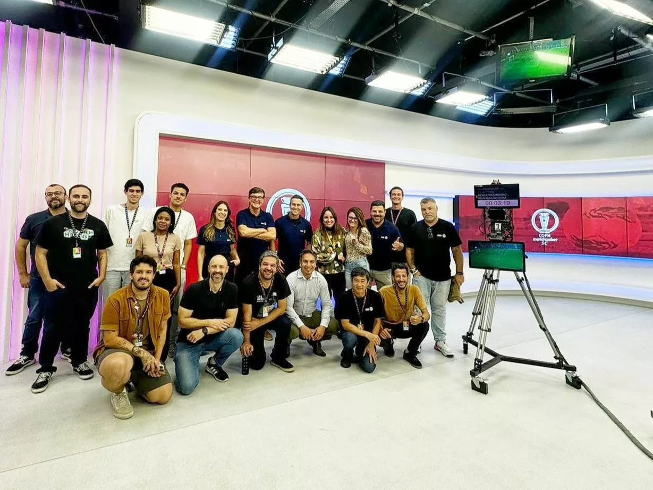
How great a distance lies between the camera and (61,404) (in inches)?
100

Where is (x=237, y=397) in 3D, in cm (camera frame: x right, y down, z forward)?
(-73, 124, 267)

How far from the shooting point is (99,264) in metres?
3.23

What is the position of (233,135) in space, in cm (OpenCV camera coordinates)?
(-130, -153, 458)

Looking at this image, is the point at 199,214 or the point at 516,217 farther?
the point at 516,217

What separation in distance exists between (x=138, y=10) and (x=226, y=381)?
4.03 meters

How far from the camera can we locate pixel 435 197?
683 cm

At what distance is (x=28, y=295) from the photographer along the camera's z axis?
128 inches

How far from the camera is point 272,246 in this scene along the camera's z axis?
3.95 m

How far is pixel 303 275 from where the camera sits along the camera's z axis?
349cm

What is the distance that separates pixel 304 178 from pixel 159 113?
7.00 feet

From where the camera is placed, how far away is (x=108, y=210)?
3.41 meters

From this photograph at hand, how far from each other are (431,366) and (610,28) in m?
5.11

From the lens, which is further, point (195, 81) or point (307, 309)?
point (195, 81)

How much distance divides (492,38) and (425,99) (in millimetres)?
1760

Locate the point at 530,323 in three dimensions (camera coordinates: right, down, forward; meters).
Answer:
(3.11, 1.19, 5.00)

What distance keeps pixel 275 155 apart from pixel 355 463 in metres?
4.13

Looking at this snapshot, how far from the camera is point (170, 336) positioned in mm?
3488

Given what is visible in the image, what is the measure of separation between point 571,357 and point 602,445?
5.85ft

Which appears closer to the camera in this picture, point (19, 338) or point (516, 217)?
point (19, 338)

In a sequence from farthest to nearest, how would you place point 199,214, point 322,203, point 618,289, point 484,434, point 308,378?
point 618,289 → point 322,203 → point 199,214 → point 308,378 → point 484,434

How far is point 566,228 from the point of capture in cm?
706

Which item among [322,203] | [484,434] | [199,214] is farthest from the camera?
[322,203]
